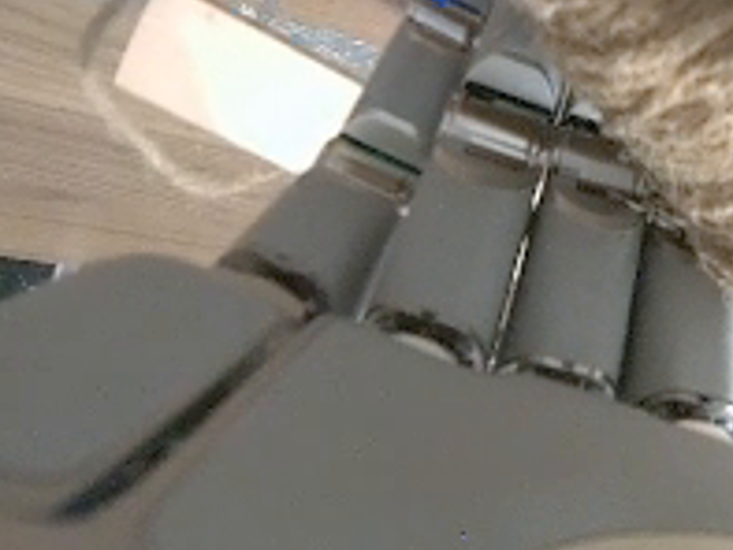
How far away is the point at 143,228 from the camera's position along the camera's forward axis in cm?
52.6

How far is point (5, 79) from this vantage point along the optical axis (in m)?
0.409

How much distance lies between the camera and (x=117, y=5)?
32.9 centimetres

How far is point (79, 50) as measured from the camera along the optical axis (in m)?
0.374
